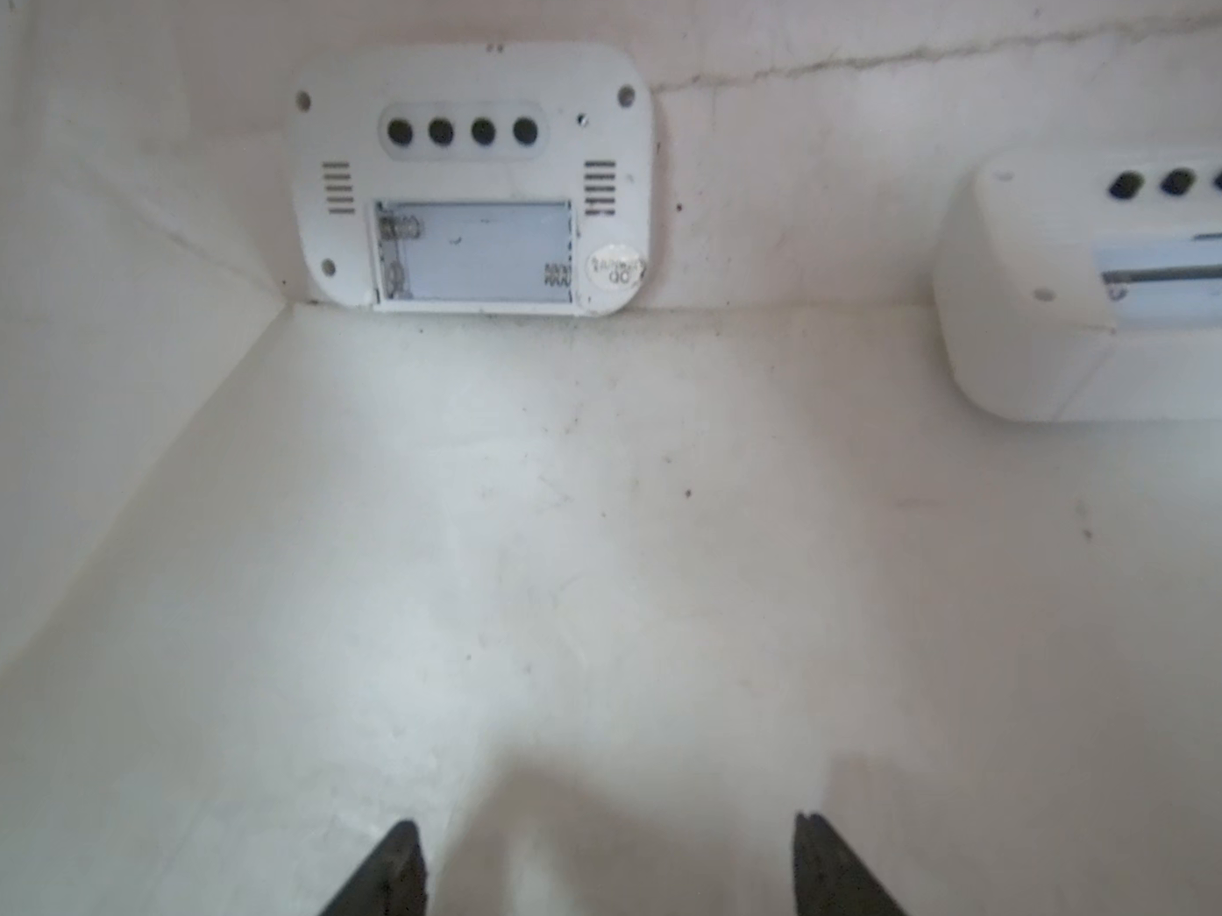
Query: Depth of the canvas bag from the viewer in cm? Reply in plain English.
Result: The depth of the canvas bag is 13.7 centimeters.
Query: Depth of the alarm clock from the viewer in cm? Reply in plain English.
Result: The depth of the alarm clock is 15.9 centimeters.
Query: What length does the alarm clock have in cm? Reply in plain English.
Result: The overall length of the alarm clock works out to 10.1 centimeters.
